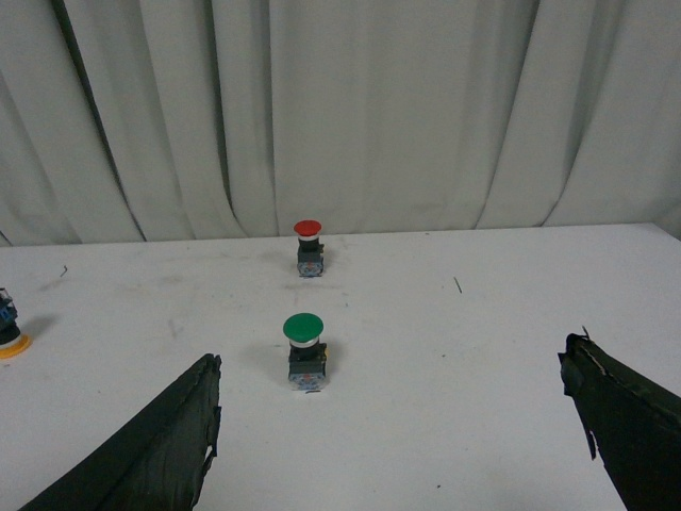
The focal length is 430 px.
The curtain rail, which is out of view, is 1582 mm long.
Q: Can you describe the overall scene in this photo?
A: A few push buttons with coloured caps are spread out on a pale, slightly marked tabletop, two standing upright and one lying at the left edge. Light grey curtains hang behind the table. Two dark, ragged-edged gripper fingers reach in from the lower corners.
Q: Of pixel (522, 43) and the yellow button at pixel (10, 333), which has the smaller depth?
A: yellow button at pixel (10, 333)
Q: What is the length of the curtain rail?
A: The curtain rail is 1582 mm long.
Q: How far away from the viewer does pixel (25, 210) sit, in inches? Leave out the unit.
A: 26
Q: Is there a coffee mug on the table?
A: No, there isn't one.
Q: How much distance separates the camera from pixel (128, 162), in inches? Leave out the unit.
A: 24
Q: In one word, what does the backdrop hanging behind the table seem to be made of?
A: Fabric
